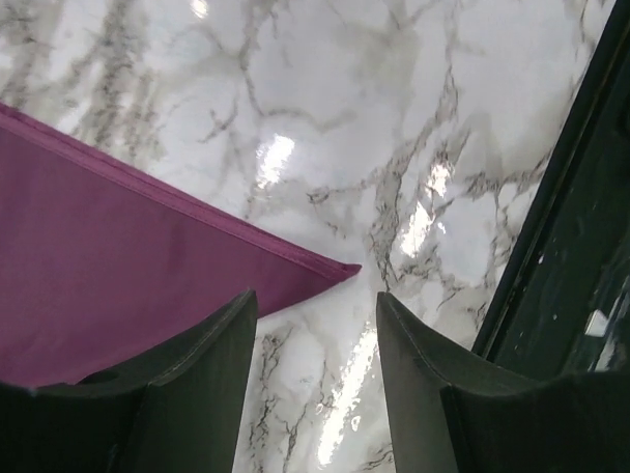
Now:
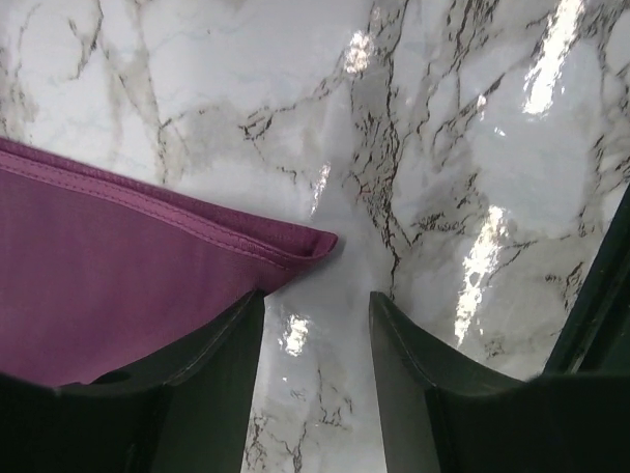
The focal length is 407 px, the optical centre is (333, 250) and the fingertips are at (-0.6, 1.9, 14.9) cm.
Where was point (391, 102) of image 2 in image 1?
[397, 200]
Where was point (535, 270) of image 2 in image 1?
[462, 304]
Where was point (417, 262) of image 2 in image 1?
[399, 292]
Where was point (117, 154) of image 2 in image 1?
[217, 193]
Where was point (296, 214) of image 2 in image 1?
[333, 252]
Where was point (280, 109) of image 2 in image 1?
[335, 190]
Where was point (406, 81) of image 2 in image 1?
[407, 191]
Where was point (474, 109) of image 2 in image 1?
[438, 212]
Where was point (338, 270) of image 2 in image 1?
[351, 291]
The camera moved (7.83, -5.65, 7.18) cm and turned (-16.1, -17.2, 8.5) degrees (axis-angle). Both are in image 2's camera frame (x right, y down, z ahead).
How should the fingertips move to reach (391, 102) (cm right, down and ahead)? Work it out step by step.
In image 1: (397, 200)
Lens distortion: small
With the camera's turn undone = (397, 200) rotated by (16.1, 17.2, -8.5) degrees = (526, 42)
Parallax in x = 526 - 391 = 135 px
Pixels from centre = 526 - 333 = 193 px
Depth = (focal length × move right - pixels from centre × move ahead) / parallax = (407 × 7.83 - 193 × 7.18) / 135 = (3186.81 - 1385.74) / 135 = 1801.07 / 135 = 13.3 cm
Right of the camera = (x - centre x) × depth / focal length = (391 - 333) × 13.3 / 407 = 1.9 cm
Down from the camera = (y - centre y) × depth / focal length = (102 - 250) × 13.3 / 407 = -4.8 cm
Offset = (right, down, depth) - fingertips = (1.9, -4.8, 13.3) - (-0.6, 1.9, 14.9) = (2.5, -6.7, -1.6) cm
Between the fingers? no
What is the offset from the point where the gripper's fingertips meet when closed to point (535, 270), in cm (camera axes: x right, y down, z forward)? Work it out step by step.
In image 1: (462, 304)
Lens distortion: small
With the camera's turn undone = (462, 304) rotated by (16.1, 17.2, -8.5) degrees = (617, 154)
Parallax in y = 154 - 270 = -116 px
Pixels from centre = 154 - 250 = -96 px
Depth = (focal length × move down - pixels from centre × move ahead) / parallax = (407 × (-5.65) - (-96) × 7.18) / (-116) = (-2299.55 - (-689.28)) / (-116) = -1610.27 / (-116) = 13.9 cm
Right of the camera = (x - centre x) × depth / focal length = (535 - 333) × 13.9 / 407 = 6.9 cm
Down from the camera = (y - centre y) × depth / focal length = (270 - 250) × 13.9 / 407 = 0.7 cm
Offset = (right, down, depth) - fingertips = (6.9, 0.7, 13.9) - (-0.6, 1.9, 14.9) = (7.5, -1.2, -1.0) cm
Between the fingers? no
